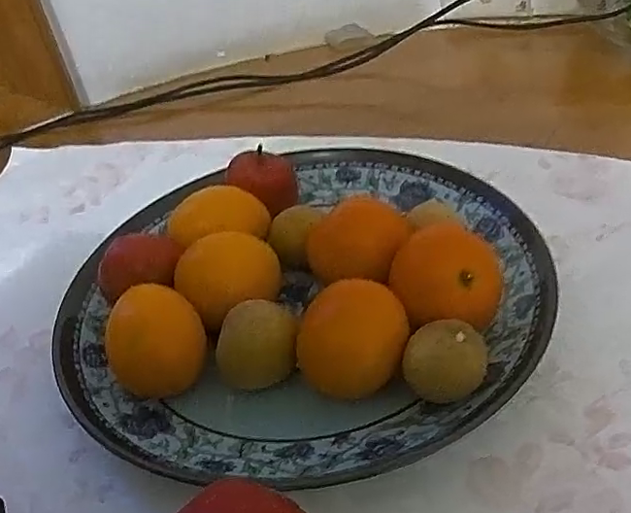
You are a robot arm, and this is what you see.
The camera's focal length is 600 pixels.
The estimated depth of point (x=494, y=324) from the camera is 18.8 centimeters.
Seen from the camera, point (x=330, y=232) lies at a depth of 19.7 centimeters.
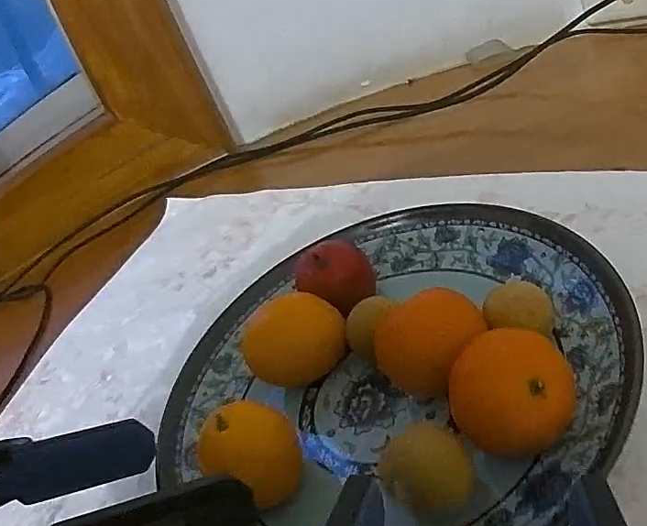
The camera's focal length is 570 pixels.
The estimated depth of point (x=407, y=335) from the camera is 16.8 centimeters.
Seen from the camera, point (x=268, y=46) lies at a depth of 47.3 centimeters.
